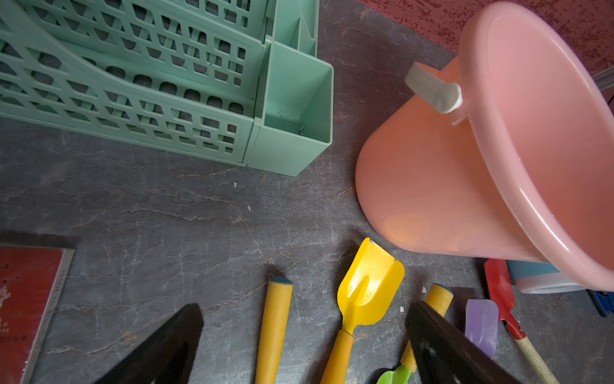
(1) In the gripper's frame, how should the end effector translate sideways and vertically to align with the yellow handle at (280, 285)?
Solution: 0.024 m to the left / 0.086 m down.
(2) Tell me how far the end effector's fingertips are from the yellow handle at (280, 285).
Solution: ~0.125 m.
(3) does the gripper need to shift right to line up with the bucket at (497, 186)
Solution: Yes.
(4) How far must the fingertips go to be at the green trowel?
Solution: ~0.258 m.
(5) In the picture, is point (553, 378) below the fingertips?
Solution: Yes.
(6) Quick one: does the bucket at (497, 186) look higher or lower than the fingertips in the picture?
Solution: Higher.
